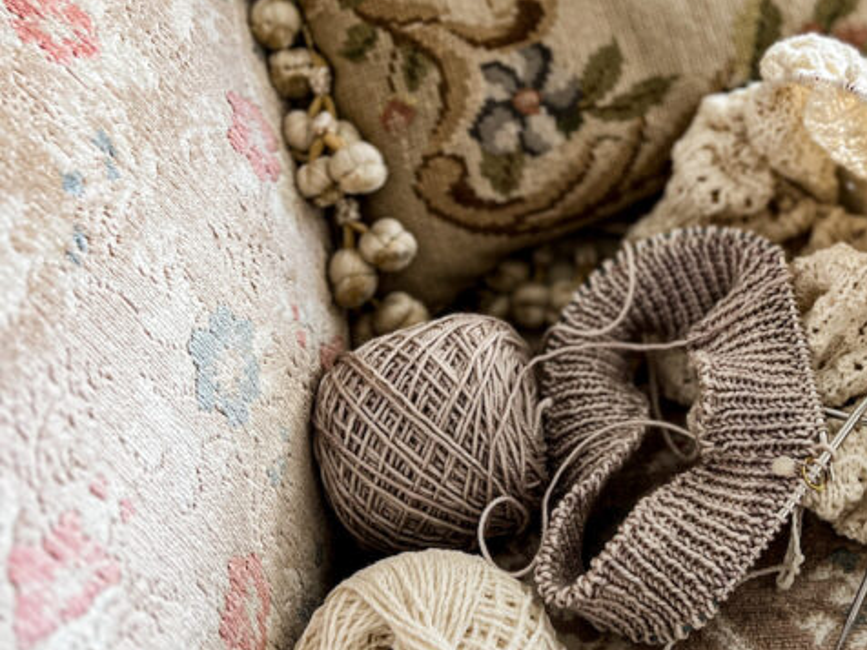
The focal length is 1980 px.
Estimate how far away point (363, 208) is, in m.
0.785
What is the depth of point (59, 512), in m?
0.580
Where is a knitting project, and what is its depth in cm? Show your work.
Pixel: (725, 426)
Opposite edges: (629, 636), (718, 230)
Span in pixels = √((718 − 629)² + (636 − 230)²) = 416 px
Real span ≈ 14.8 cm
Depth = focal length × real span / span in pixels = 1980 × 14.8 / 416 = 70.4 cm
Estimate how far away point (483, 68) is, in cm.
77.9
